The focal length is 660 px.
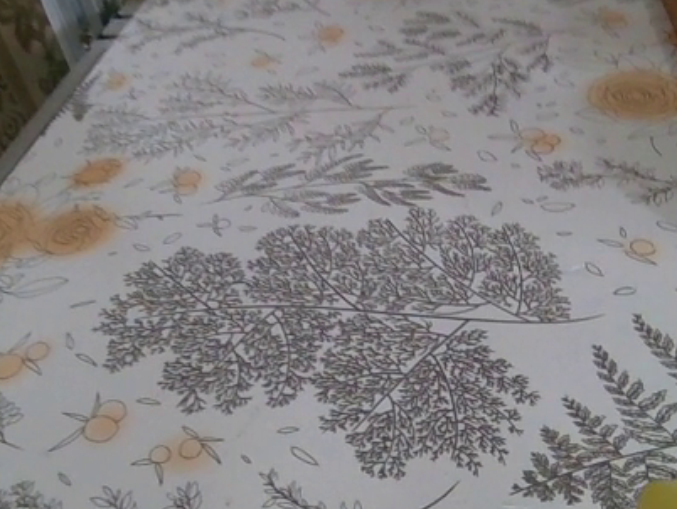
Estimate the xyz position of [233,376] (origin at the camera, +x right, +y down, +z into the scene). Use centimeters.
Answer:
(-3.3, 3.8, 20.2)

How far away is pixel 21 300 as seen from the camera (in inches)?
9.26

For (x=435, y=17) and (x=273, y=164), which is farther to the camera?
(x=435, y=17)

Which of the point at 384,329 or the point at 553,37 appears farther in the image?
the point at 553,37

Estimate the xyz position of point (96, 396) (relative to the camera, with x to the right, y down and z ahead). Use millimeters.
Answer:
(-76, 45, 200)

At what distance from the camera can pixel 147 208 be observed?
0.875 feet

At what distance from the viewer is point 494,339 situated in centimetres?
20.2

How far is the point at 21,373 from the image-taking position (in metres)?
0.210

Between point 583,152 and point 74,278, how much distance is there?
0.660ft

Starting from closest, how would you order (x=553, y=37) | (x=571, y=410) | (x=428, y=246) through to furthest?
1. (x=571, y=410)
2. (x=428, y=246)
3. (x=553, y=37)

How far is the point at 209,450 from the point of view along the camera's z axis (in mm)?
184

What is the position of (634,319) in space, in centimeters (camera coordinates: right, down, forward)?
(8.9, 2.0, 20.3)

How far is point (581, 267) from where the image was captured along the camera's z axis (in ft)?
0.722

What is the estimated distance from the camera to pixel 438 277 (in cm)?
22.3

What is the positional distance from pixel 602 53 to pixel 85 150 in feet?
0.802

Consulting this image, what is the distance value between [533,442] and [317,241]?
104 mm

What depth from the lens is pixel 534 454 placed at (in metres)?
0.174

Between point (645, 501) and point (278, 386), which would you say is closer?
point (645, 501)

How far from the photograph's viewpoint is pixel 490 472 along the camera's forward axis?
0.563 feet

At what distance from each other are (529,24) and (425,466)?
0.821 ft

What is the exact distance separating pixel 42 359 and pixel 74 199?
8.8 cm

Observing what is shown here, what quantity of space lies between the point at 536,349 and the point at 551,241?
47mm

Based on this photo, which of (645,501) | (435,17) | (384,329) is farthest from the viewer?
(435,17)
